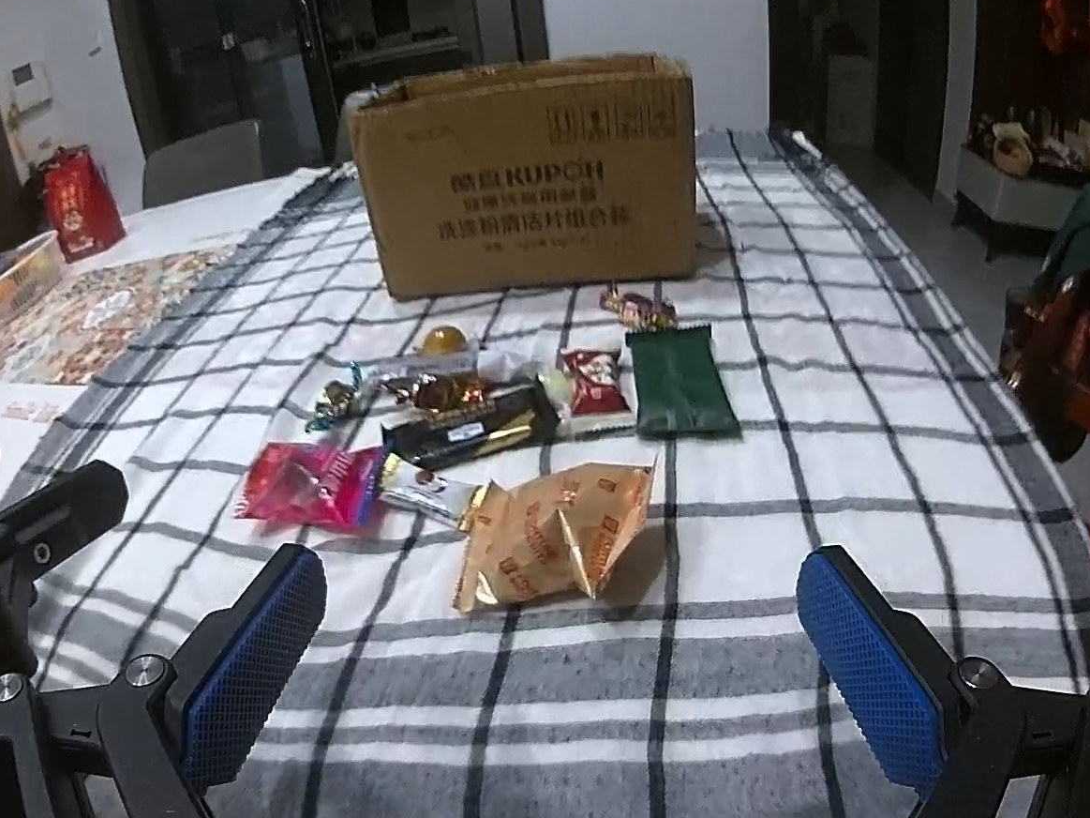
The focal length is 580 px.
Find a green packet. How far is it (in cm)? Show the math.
Position in the image: (680, 392)
Endpoints: (637, 389), (720, 380)
Size in the image = sqrt((720 - 637)^2 + (389 - 380)^2) = 83 px
Actual size: about 4.6 cm
Depth = focal length * actual size / size in the image = 580 * 4.6 / 83 = 32.1 cm
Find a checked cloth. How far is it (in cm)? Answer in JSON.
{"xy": [644, 764], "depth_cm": 16.0}
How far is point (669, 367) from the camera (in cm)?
31.7
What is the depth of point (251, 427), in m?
0.33
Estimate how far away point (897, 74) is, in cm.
254.3
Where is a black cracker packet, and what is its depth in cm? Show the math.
Position in the image: (514, 417)
Endpoints: (401, 456), (552, 406)
Size in the image = sqrt((552 - 401)^2 + (456 - 406)^2) = 159 px
Actual size: about 8.2 cm
Depth = focal length * actual size / size in the image = 580 * 8.2 / 159 = 29.9 cm
